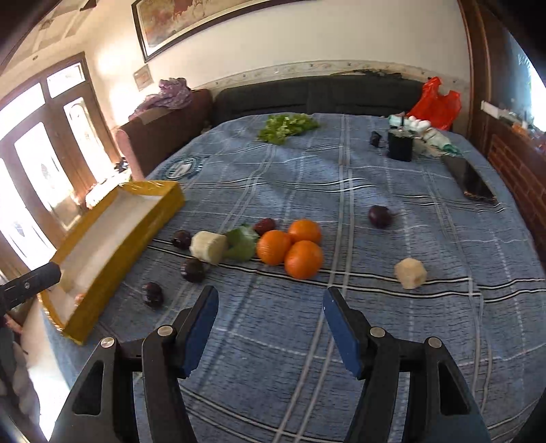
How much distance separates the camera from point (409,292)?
About 164 mm.
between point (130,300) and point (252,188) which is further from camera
Point (252,188).
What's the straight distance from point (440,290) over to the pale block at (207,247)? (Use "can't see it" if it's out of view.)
About 246 mm.
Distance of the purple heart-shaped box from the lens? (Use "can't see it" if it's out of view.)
can't see it
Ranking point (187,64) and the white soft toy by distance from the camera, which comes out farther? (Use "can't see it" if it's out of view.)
can't see it
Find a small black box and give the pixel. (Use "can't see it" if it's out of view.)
(399,144)
